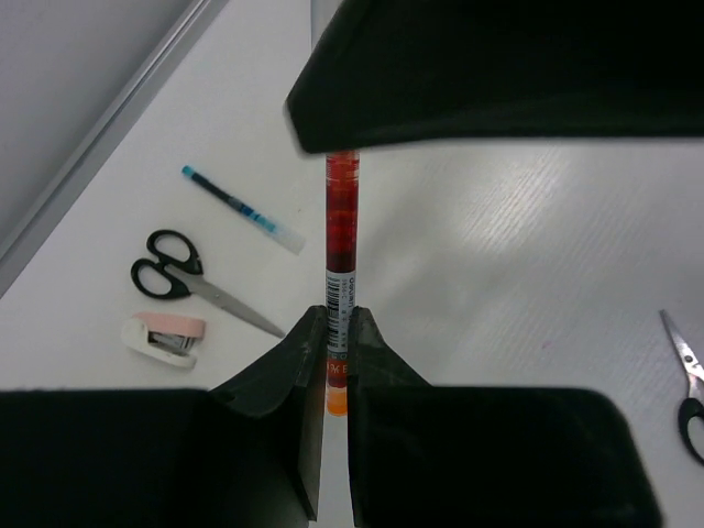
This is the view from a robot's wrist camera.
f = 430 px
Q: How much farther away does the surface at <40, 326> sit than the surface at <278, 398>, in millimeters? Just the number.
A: 332
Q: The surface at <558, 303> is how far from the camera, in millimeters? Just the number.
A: 342
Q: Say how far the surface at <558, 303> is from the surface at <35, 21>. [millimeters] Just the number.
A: 507
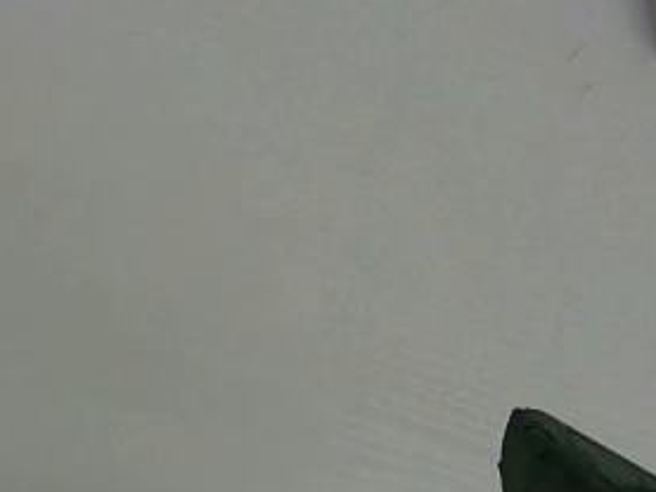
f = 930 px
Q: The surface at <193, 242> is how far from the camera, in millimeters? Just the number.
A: 325
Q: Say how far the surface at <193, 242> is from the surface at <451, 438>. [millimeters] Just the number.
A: 112
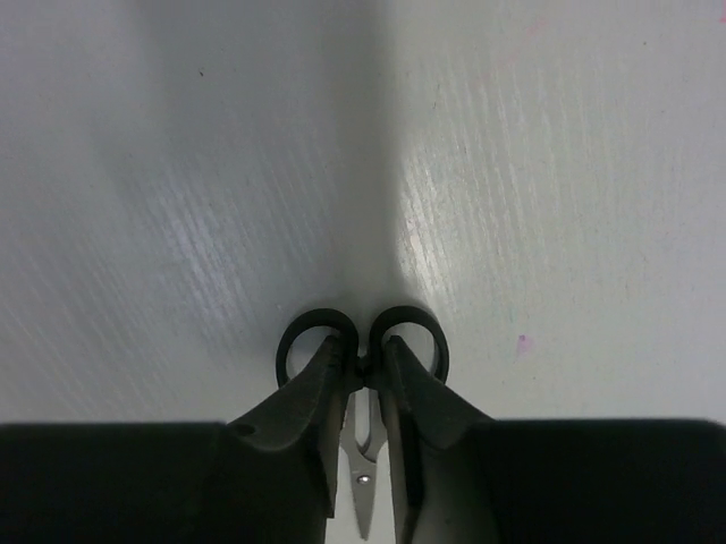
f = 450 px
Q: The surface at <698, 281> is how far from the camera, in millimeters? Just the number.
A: 150
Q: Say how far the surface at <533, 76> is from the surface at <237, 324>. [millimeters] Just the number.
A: 111
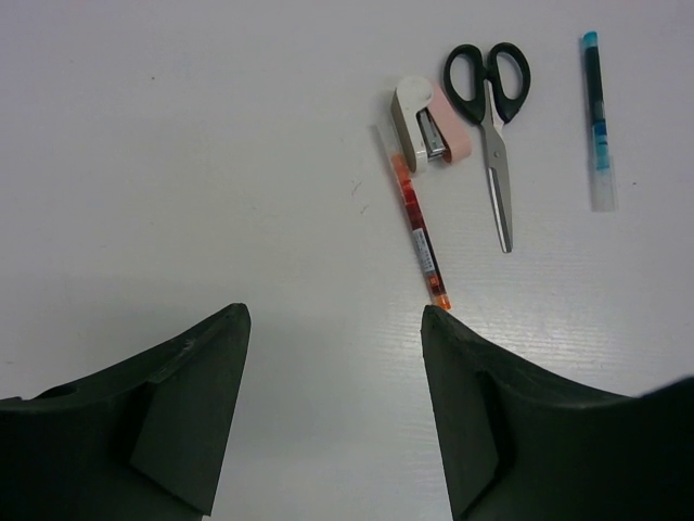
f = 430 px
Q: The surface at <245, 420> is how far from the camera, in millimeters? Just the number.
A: 272
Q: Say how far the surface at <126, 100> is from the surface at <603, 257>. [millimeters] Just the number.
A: 362
